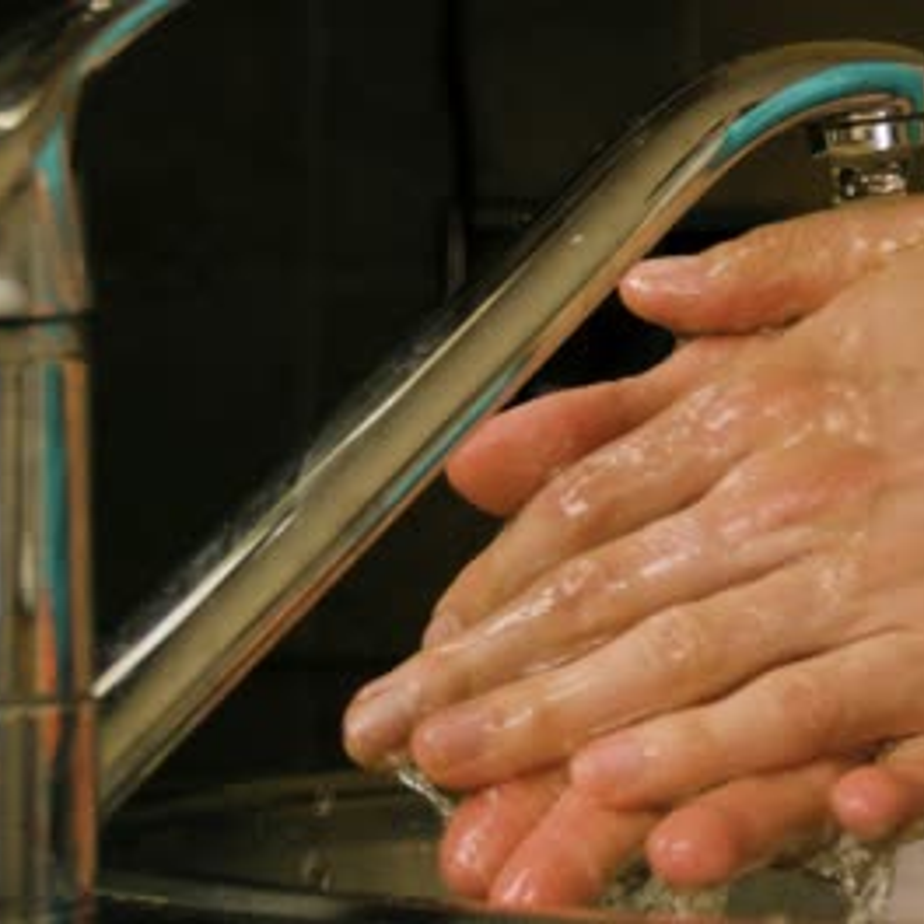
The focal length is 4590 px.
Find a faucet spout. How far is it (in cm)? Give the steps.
Position in the image: (474, 379)
Edge pixels: (103, 715), (866, 43)
Span in pixels = √((866 − 103)² + (715 − 43)²) = 1017 px
Real span ≈ 20.5 cm
Depth = focal length × real span / span in pixels = 4590 × 20.5 / 1017 = 92.5 cm
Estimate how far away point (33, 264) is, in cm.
78.4
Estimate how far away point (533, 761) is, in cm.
107.3
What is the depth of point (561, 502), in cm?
113.0
